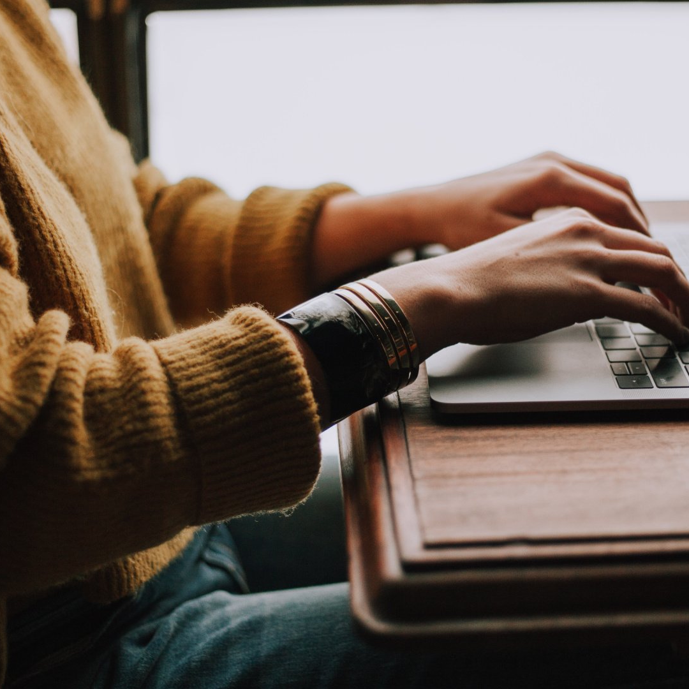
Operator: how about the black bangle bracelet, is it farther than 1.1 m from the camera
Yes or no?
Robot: no
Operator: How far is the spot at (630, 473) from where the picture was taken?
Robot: Looks like 0.458 m.
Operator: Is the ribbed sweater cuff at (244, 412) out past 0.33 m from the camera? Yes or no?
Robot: yes
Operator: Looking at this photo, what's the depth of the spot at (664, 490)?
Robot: Looks like 0.446 m.
